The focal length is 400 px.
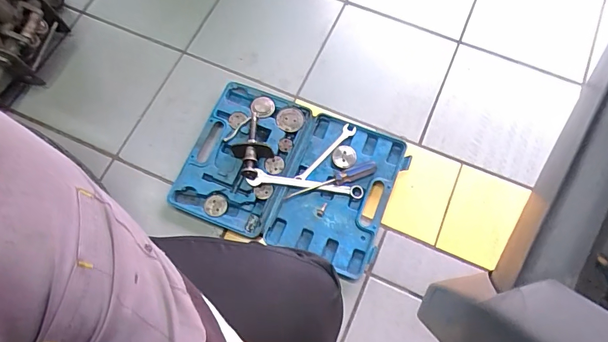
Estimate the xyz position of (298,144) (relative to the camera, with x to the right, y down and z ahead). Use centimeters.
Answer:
(-1.2, -5.8, 87.2)

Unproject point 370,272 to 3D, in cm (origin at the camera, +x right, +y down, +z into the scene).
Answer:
(13.4, 20.4, 79.7)

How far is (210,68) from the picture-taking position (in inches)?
39.93

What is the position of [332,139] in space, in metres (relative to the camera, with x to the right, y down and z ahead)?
(0.064, -0.069, 0.874)

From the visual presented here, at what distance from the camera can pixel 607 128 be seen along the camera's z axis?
6.44 inches

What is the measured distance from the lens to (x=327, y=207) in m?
0.825

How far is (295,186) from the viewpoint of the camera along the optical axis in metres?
0.832

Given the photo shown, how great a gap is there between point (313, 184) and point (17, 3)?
0.805 metres

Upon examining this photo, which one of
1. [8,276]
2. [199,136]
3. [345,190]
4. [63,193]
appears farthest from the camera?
[199,136]

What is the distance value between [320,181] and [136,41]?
65.2 cm

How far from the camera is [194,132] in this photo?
92.3 cm

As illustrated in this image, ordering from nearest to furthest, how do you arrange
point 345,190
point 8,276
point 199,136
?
point 8,276 → point 345,190 → point 199,136

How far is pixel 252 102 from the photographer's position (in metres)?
0.914

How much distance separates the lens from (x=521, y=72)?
3.075ft

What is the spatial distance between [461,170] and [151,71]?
806 millimetres

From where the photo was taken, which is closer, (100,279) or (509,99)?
(100,279)

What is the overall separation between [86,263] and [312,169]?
678 millimetres

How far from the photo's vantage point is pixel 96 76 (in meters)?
1.087

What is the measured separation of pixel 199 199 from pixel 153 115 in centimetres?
28.4

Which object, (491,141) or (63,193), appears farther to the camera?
(491,141)

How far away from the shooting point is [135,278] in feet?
0.686

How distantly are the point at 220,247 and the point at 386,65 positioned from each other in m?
0.829
